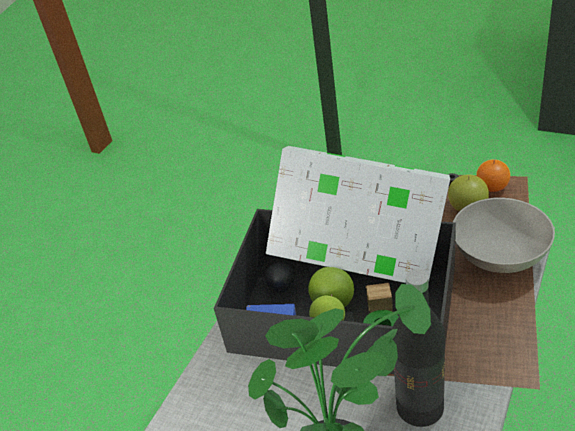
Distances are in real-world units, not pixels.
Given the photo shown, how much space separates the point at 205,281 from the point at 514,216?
1201 mm

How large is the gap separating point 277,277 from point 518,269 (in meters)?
0.438

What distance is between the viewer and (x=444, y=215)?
148.0 cm

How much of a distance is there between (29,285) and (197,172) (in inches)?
30.08

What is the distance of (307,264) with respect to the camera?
1.422 m

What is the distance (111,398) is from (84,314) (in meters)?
0.367

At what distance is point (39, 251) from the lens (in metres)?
2.576

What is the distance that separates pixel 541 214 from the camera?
1357 mm

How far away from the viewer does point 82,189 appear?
2.828 m

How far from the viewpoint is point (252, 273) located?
1.379 m

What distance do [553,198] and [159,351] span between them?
1.400m

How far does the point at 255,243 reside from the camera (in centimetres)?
138.3

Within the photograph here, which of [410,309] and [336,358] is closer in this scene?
[410,309]

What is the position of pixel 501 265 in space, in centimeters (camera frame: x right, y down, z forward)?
(38.2, 8.9, 127.2)

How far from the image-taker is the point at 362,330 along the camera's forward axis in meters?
1.144

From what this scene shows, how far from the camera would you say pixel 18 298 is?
240.3cm

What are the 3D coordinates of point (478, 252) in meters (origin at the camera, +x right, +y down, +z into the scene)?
(0.370, 0.072, 1.381)

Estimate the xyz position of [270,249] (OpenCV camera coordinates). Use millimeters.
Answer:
(-31, 63, 1321)

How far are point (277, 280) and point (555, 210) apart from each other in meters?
1.386

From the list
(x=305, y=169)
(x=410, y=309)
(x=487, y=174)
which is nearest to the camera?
(x=410, y=309)

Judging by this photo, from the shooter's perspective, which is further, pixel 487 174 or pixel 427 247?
pixel 487 174

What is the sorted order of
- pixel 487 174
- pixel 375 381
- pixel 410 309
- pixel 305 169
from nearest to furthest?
pixel 410 309 → pixel 375 381 → pixel 305 169 → pixel 487 174
